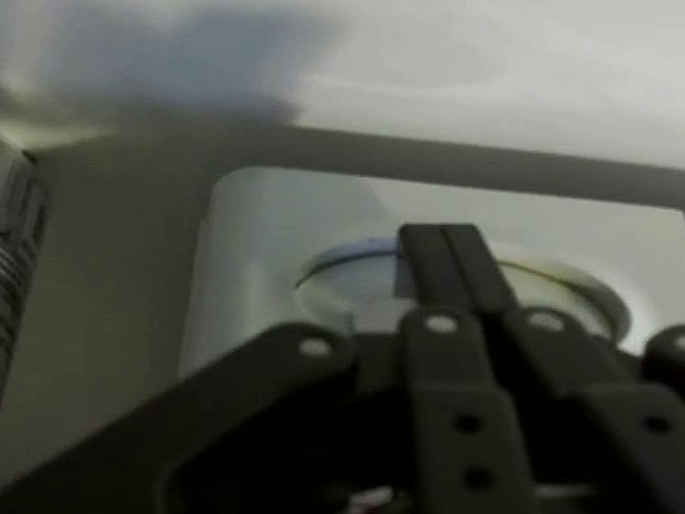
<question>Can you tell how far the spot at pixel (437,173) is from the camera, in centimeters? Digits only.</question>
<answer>22.2</answer>
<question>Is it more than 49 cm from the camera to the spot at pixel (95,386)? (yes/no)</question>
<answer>No</answer>
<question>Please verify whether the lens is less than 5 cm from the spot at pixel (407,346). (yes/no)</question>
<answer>No</answer>
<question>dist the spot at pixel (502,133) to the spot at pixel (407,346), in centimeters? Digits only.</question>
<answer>9.7</answer>
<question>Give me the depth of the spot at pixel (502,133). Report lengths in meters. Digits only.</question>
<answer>0.208</answer>
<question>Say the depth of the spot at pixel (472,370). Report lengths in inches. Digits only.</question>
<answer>4.5</answer>
